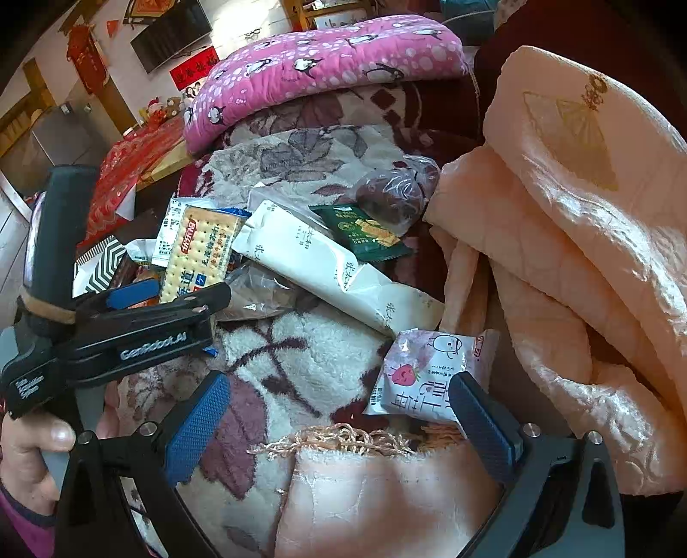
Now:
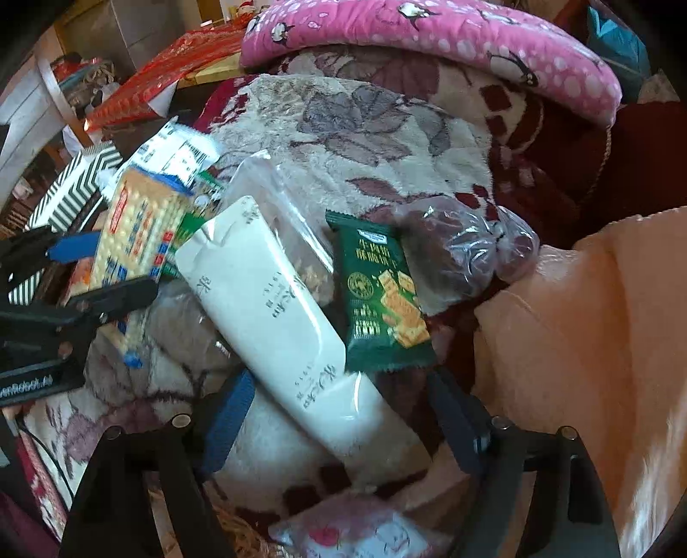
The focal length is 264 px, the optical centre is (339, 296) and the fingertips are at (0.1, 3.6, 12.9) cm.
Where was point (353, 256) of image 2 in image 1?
[335, 217]
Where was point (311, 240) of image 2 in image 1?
[309, 216]
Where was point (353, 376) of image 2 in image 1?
[365, 265]
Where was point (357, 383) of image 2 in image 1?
[370, 268]
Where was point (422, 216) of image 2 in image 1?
[365, 186]
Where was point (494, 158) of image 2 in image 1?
[399, 139]
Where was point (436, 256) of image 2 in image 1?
[383, 201]
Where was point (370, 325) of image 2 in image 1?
[361, 239]
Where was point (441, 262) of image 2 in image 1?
[387, 201]
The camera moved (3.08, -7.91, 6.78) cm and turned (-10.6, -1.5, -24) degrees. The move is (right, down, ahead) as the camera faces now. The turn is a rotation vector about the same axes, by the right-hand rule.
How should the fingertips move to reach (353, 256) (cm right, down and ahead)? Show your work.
Same point in image 1: (335, 217)
Lens distortion: small
With the camera's turn undone = (335, 217) rotated by (10.6, 1.5, 24) degrees = (387, 169)
Shift in y = 169 - 256 = -87 px
Pixels from centre = 169 - 296 = -127 px
Depth = (focal length × move down - pixels from centre × move ahead) / shift = (264 × (-7.91) - (-127) × 6.78) / (-87) = (-2088.24 - (-861.06)) / (-87) = -1227.18 / (-87) = 14.1 cm
Right of the camera = (x - centre x) × depth / focal length = (353 - 339) × 14.1 / 264 = 0.7 cm
Down from the camera = (y - centre y) × depth / focal length = (256 - 296) × 14.1 / 264 = -2.1 cm
From the fingertips = (right, down, depth) - fingertips = (0.7, -2.1, 14.1) - (0.1, 3.6, 12.9) = (0.6, -5.7, 1.2) cm
Between the fingers? no
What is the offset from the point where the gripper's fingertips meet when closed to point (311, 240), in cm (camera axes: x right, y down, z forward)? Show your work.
Same point in image 1: (309, 216)
Lens distortion: small
With the camera's turn undone = (309, 216) rotated by (10.6, 1.5, 24) degrees = (362, 156)
Shift in y = 156 - 240 = -84 px
Pixels from centre = 156 - 296 = -140 px
Depth = (focal length × move down - pixels from centre × move ahead) / shift = (264 × (-7.91) - (-140) × 6.78) / (-84) = (-2088.24 - (-949.2)) / (-84) = -1139.04 / (-84) = 13.6 cm
Right of the camera = (x - centre x) × depth / focal length = (311 - 339) × 13.6 / 264 = -1.4 cm
Down from the camera = (y - centre y) × depth / focal length = (240 - 296) × 13.6 / 264 = -2.9 cm
From the fingertips = (right, down, depth) - fingertips = (-1.4, -2.9, 13.6) - (0.1, 3.6, 12.9) = (-1.5, -6.5, 0.7) cm
Between the fingers? no
